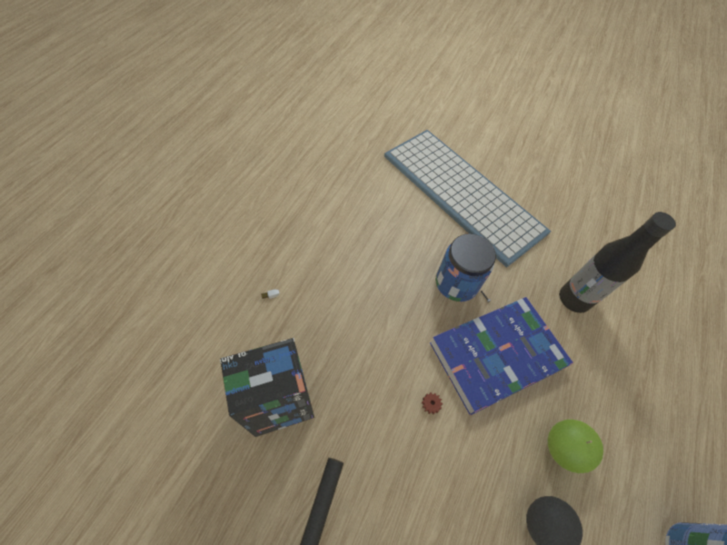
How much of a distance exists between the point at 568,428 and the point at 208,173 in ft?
2.597

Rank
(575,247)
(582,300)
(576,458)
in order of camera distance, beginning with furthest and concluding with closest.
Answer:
(575,247) > (582,300) > (576,458)

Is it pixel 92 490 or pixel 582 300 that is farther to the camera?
pixel 582 300

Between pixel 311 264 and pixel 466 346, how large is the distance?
1.010 ft

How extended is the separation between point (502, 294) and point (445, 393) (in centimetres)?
21.6

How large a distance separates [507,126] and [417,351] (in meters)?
0.616

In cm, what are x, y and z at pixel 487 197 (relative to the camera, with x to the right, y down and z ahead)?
(25.3, -15.3, 81.9)

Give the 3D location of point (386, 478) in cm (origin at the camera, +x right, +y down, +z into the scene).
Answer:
(3.3, 29.2, 56.8)

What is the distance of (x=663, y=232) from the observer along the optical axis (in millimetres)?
530

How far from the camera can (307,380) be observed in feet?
2.070

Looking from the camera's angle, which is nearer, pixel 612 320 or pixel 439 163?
pixel 612 320

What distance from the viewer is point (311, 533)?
0.480m

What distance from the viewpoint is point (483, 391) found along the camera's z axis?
1.999 ft

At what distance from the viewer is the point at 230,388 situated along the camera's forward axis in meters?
0.458

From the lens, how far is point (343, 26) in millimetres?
1133

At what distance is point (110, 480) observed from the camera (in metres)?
0.549

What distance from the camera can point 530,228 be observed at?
2.575 ft
